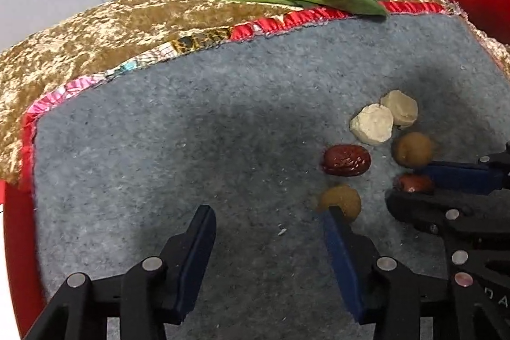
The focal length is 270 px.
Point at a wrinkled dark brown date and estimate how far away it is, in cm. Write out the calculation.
Position in the image: (344, 160)
Opposite edges: (346, 144), (346, 176)
Size in pixels = 176 - 144 = 32 px
Physical size ≈ 1.8 cm
Depth = focal length × physical size / size in pixels = 270 × 1.8 / 32 = 15.2 cm
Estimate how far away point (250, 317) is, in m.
0.11
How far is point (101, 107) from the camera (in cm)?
15.5
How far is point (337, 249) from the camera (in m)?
0.09
